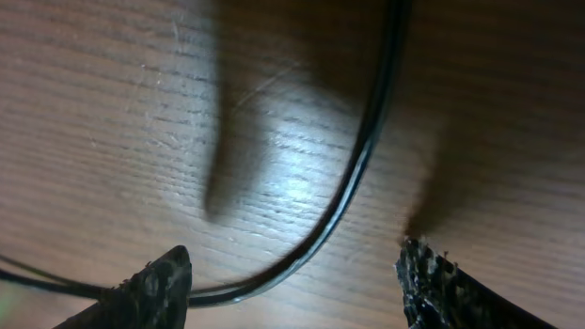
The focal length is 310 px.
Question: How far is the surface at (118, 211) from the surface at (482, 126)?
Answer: Just about 121mm.

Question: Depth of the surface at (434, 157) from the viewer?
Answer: It's about 84mm away.

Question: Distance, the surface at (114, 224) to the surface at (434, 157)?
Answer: Around 114mm, point to point.

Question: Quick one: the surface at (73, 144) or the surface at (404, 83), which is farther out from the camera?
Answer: The surface at (73, 144) is further.

